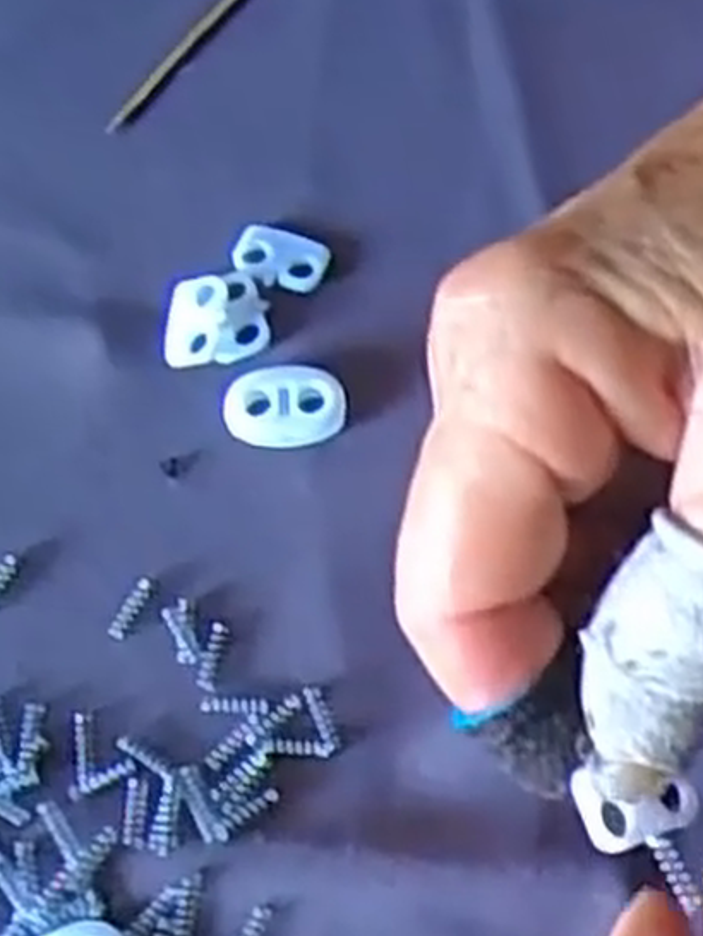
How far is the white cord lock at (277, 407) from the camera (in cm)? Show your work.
Opposite edges: (221, 407), (347, 406)
Physical span ≈ 2.4 cm
Span in the image = √((347 - 221)² + (407 - 406)²) = 126 px
Focal length ≈ 1350 px
Distance = focal length · physical span / span in the image = 1350 · 2.4 / 126 = 25.7 cm
